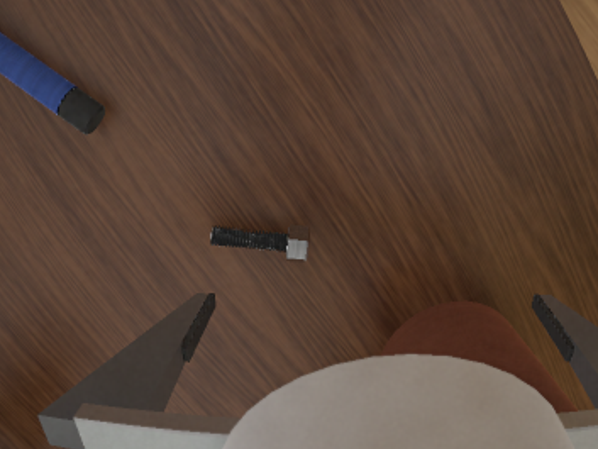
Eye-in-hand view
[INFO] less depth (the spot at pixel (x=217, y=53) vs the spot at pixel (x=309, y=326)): the spot at pixel (x=217, y=53)
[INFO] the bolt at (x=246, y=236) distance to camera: 18.4 centimeters
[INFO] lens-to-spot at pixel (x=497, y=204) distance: 19.1 centimeters
